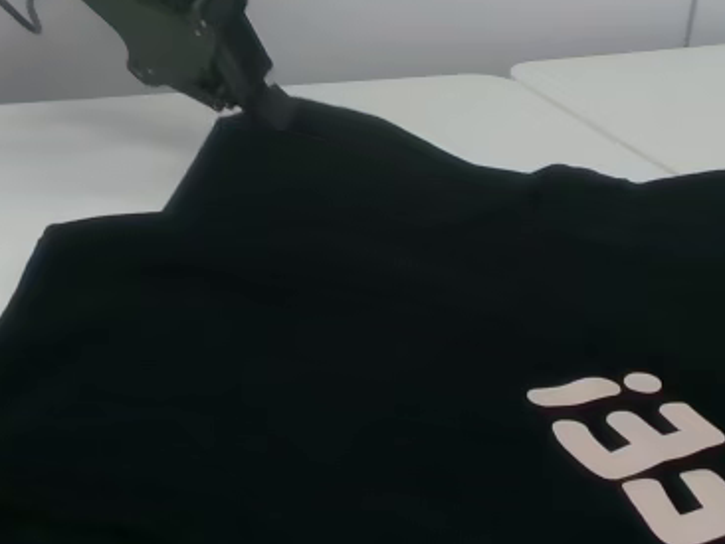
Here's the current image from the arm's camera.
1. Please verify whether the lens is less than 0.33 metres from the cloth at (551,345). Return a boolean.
False
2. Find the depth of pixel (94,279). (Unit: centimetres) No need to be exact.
50
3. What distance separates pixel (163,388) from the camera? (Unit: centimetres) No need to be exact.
44
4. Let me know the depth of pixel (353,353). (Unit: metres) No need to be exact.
0.47
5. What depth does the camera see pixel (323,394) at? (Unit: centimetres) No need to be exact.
44
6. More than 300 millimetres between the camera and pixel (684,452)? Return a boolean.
True
